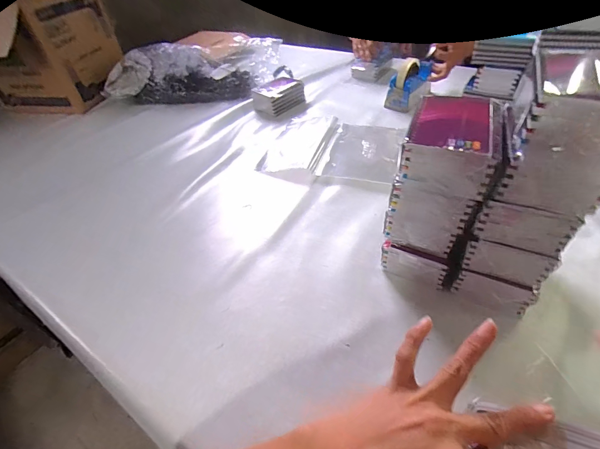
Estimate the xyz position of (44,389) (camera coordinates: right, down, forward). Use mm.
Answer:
(-981, 635, 1218)

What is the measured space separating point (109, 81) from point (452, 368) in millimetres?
1103

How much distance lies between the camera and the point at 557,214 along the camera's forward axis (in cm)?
32.3

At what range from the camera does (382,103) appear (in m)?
0.89

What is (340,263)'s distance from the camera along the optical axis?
0.52m

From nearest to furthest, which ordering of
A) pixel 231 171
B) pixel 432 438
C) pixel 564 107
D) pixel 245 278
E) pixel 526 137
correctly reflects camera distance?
pixel 432 438
pixel 564 107
pixel 526 137
pixel 245 278
pixel 231 171

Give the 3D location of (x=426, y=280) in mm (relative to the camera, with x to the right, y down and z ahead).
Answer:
(187, 83, 468)

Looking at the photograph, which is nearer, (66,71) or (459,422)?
(459,422)

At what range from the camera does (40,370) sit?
3.972 feet

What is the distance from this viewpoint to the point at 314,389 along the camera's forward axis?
37.3 centimetres

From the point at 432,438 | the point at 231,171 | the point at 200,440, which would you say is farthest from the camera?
the point at 231,171

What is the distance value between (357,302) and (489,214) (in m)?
0.21

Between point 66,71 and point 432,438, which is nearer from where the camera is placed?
point 432,438

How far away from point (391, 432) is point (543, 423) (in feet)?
0.35

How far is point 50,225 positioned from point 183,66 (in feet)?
1.87

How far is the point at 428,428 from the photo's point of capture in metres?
0.20

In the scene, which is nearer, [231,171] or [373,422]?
[373,422]

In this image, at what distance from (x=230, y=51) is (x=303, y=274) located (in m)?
0.78

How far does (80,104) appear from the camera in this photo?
902mm

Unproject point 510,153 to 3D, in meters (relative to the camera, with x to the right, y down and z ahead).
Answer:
(0.203, -0.069, 0.307)

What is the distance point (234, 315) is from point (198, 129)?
60.0cm

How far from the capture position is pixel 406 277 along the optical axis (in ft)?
1.57

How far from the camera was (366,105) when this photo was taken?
89.7 cm
